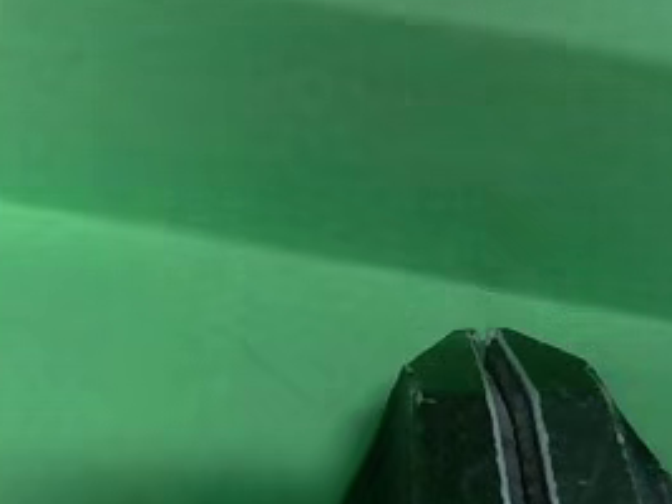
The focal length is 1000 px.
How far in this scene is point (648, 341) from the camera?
10.3cm

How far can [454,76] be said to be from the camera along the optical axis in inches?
3.49

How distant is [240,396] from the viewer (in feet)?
0.336

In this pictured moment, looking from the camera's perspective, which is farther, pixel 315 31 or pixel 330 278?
pixel 330 278

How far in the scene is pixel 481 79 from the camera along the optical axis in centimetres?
8.8

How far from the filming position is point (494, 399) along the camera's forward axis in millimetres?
76

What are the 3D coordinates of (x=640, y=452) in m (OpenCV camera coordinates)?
(0.022, 0.015, 0.070)

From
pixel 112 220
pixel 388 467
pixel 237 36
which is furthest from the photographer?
pixel 112 220

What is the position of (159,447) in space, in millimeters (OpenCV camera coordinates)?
(-18, 20, 100)

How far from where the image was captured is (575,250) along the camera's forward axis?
10.1 cm

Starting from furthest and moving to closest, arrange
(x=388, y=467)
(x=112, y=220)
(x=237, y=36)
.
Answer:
(x=112, y=220) > (x=237, y=36) > (x=388, y=467)

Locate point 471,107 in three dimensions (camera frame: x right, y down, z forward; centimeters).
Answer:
(1.3, -1.3, 9.1)

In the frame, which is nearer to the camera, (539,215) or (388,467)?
(388,467)

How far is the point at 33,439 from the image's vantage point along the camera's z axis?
0.101 m

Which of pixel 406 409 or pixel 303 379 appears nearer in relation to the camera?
pixel 406 409

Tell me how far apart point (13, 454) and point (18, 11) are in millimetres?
43

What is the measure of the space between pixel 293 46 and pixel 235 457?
40mm

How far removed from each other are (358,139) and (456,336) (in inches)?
0.91

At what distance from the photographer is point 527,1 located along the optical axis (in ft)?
0.265

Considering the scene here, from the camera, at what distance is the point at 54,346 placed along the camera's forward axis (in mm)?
107

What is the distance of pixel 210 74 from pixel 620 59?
0.127 feet

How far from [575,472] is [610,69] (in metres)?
0.035
